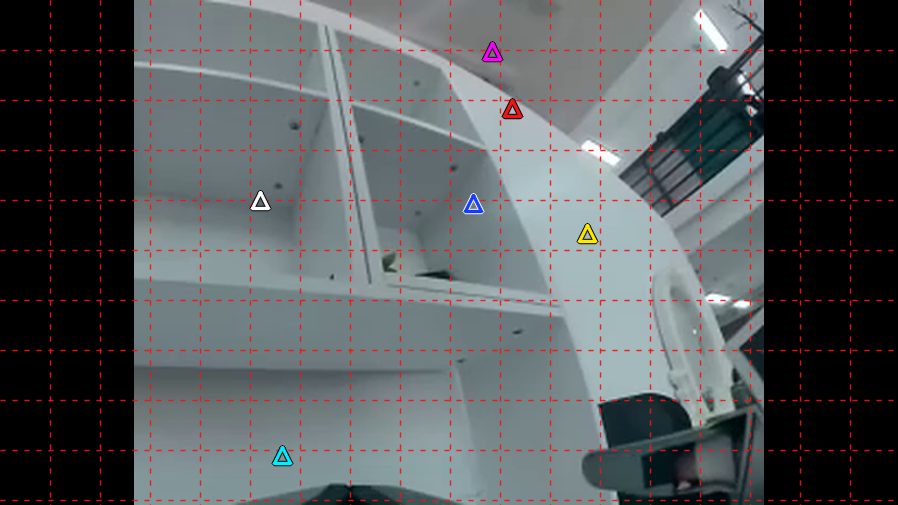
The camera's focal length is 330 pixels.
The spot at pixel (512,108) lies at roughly 1656 mm from the camera.
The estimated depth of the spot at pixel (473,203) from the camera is 619 mm.
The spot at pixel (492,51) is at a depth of 4385 mm.
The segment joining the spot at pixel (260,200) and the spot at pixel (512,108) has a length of 1420 mm.
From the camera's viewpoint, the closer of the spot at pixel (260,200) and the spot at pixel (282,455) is the spot at pixel (282,455).
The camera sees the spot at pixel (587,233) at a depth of 1276 mm.
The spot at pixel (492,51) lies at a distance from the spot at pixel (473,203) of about 4588 mm.
